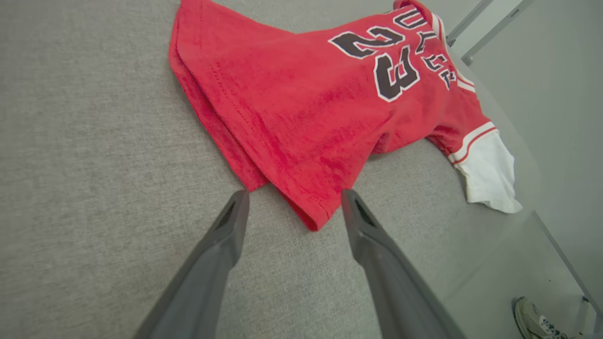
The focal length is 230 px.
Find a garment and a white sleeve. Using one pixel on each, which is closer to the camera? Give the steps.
Garment: pixel (313, 99), depth ≈ 16.3 cm
White sleeve: pixel (486, 165), depth ≈ 27.7 cm
Comparison: 16.3 < 27.7
Closer: garment
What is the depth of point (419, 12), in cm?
26.2
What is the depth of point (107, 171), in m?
0.12
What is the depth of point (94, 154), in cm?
11.8
